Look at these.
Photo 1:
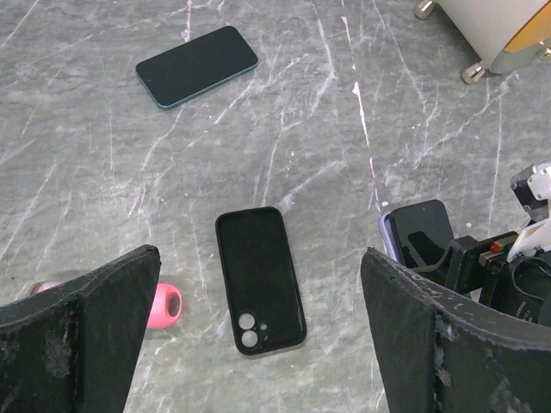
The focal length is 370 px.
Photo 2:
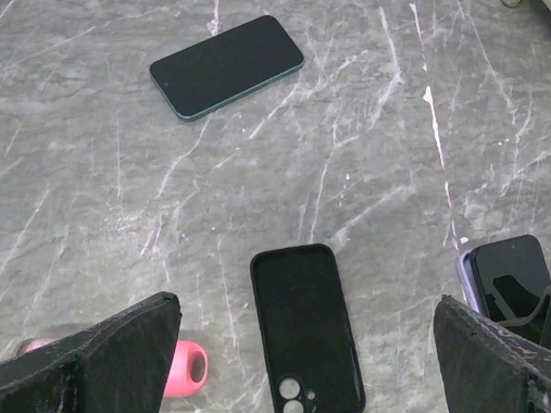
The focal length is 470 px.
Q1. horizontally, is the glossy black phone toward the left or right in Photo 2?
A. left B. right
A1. B. right

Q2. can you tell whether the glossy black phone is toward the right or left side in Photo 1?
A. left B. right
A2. B. right

